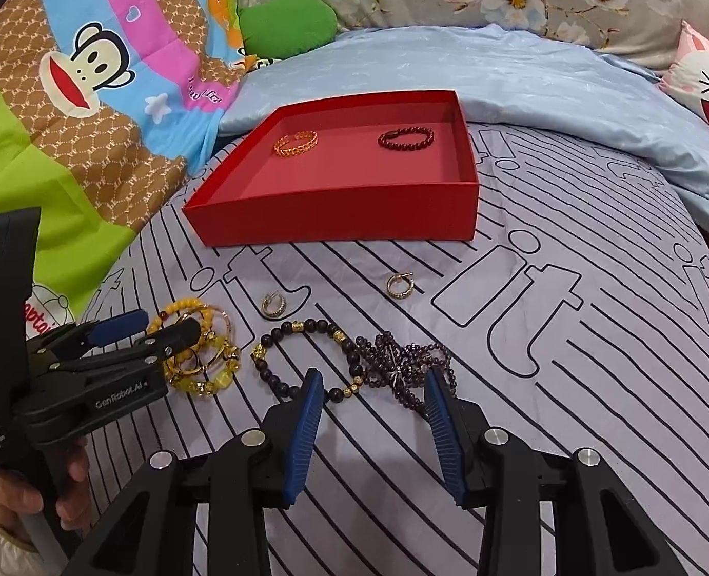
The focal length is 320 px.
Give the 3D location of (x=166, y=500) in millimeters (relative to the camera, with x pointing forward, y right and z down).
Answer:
(50, -43, 47)

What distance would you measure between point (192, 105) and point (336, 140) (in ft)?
1.20

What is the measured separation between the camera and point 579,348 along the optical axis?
0.15 metres

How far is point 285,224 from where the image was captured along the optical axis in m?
0.24

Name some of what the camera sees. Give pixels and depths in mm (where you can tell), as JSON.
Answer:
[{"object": "red box", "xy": [331, 216], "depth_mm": 226}, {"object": "black bead bracelet", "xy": [315, 324]}, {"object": "purple bead strand", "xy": [397, 359]}, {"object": "gold bracelet", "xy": [296, 143]}, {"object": "pale blue blanket", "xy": [576, 88], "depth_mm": 373}, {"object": "dark red bead bracelet", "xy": [406, 138]}]

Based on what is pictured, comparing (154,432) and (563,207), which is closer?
(154,432)

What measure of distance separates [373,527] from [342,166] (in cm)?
32.1

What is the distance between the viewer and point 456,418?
0.09m

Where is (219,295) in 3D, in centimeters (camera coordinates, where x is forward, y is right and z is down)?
(23.9, -10.8, 0.5)

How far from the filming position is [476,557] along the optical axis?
0.10 metres

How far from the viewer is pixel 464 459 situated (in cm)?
6.9

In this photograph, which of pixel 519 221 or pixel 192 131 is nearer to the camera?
pixel 519 221

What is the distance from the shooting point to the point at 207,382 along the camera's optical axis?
0.620ft

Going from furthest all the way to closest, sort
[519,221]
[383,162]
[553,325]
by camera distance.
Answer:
1. [383,162]
2. [519,221]
3. [553,325]

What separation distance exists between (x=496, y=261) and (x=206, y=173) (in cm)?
39.5

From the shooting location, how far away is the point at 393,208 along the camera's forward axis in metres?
0.21

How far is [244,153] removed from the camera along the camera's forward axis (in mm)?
326

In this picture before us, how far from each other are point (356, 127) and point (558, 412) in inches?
15.46
